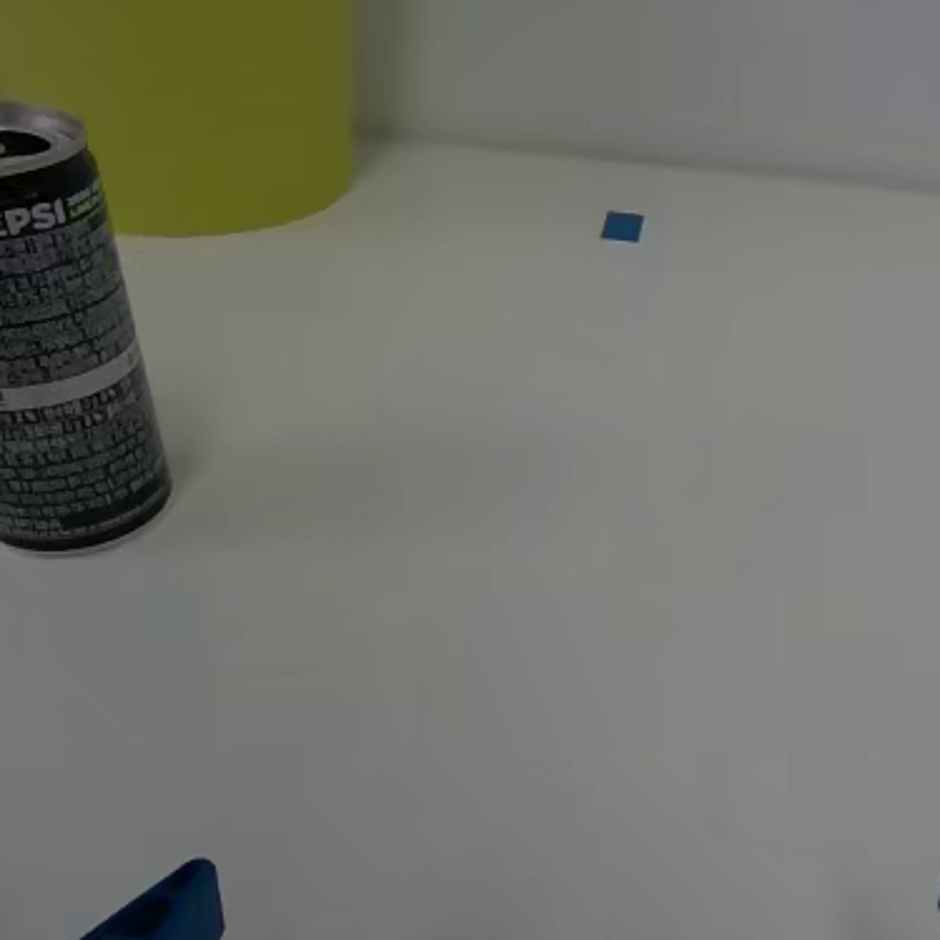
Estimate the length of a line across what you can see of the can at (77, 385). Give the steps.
Real size ≈ 10.7 cm
Edges: (77, 121), (77, 547)
Size in pixels = 547 - 121 = 426 px
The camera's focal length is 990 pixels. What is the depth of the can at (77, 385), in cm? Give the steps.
Distance = focal length · real size / size in pixels = 990 · 10.7 / 426 = 24.9 cm
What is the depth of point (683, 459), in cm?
32.8
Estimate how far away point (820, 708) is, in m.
0.243
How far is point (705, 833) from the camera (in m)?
0.211
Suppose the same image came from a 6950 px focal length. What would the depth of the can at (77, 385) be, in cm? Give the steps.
Distance = focal length · real size / size in pixels = 6950 · 10.7 / 426 = 174.6 cm
